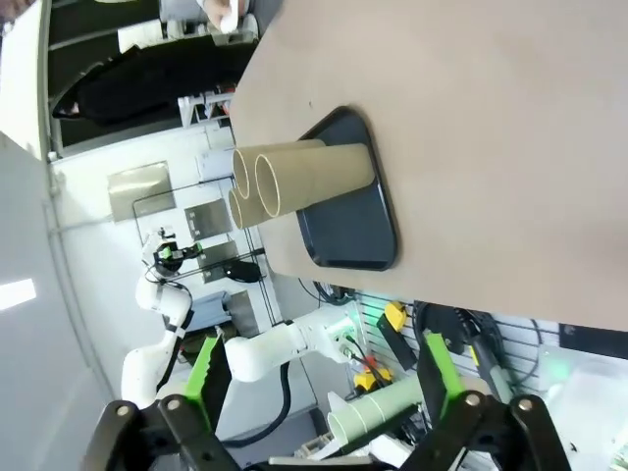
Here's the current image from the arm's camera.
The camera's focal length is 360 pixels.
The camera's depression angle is 24 deg.
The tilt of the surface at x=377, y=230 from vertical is 88 deg.
